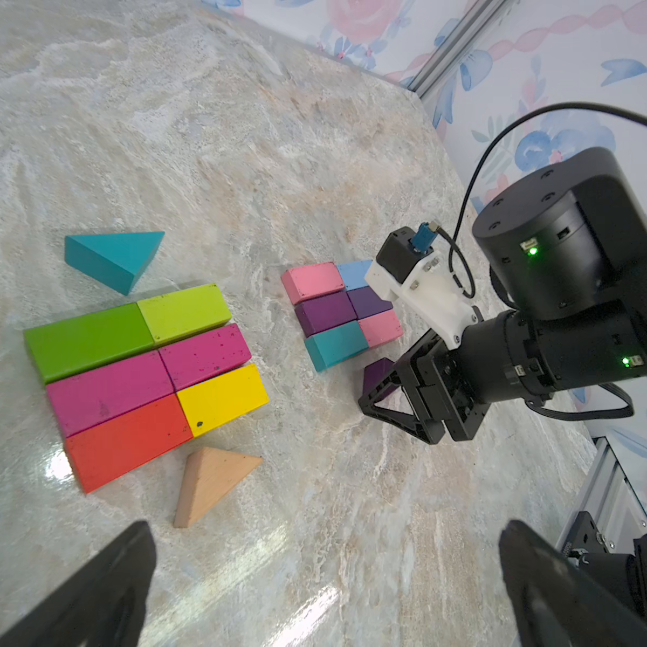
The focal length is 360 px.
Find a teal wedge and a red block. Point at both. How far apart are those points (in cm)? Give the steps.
Teal wedge: at (114, 258), depth ≈ 22.5 cm
Red block: at (125, 442), depth ≈ 20.6 cm
Offset in the image plane ≈ 10.3 cm
Depth offset = 22.5 - 20.6 = 1.9 cm
Total distance = √(offset in the image plane² + depth offset²) = √(10.3² + 1.9²) = 10.5 cm
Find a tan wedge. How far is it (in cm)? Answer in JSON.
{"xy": [211, 482], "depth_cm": 21.2}
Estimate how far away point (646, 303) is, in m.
0.18
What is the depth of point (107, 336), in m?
0.22
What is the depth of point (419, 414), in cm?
27.9
